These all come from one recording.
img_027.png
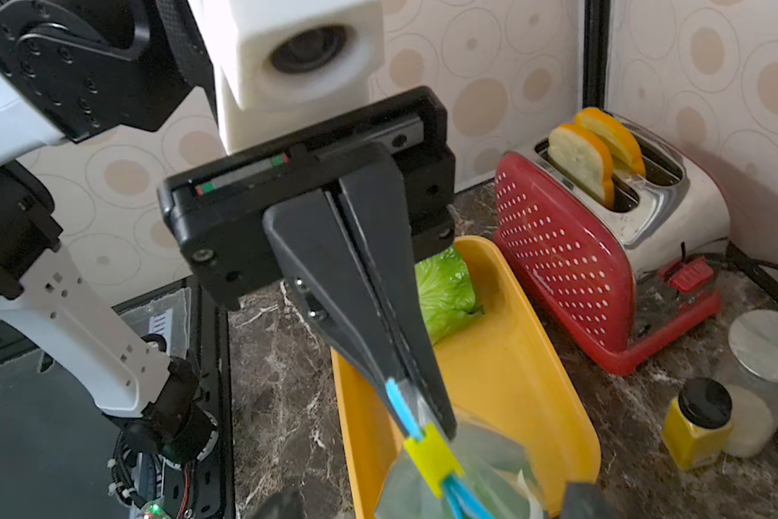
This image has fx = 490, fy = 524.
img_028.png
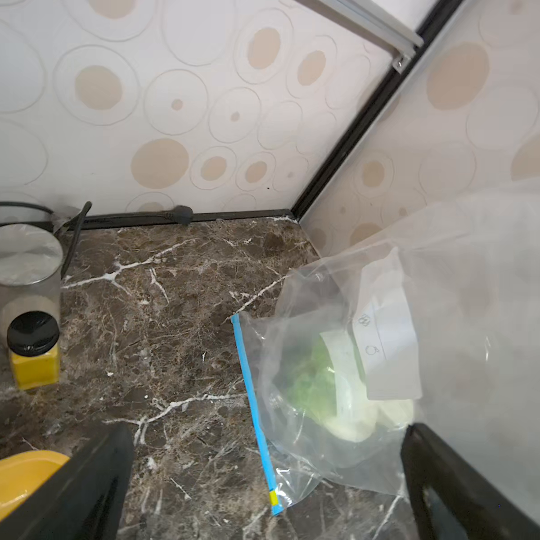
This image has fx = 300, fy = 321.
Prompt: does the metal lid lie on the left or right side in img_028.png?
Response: left

